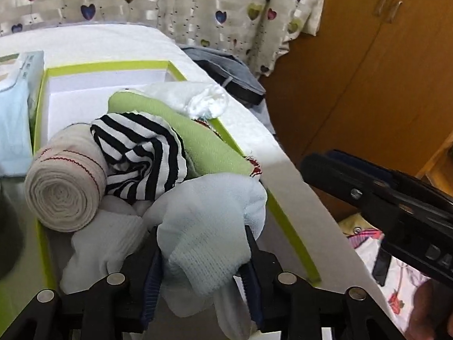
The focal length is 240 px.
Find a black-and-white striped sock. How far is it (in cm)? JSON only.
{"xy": [142, 160], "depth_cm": 12.6}
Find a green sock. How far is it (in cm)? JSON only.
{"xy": [200, 141], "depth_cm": 13.9}
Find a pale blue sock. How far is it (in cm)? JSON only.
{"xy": [212, 230], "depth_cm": 9.1}
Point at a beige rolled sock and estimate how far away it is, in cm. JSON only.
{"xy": [66, 195], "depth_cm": 10.4}
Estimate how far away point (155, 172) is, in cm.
12.0
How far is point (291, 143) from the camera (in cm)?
101.9
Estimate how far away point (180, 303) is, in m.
0.096
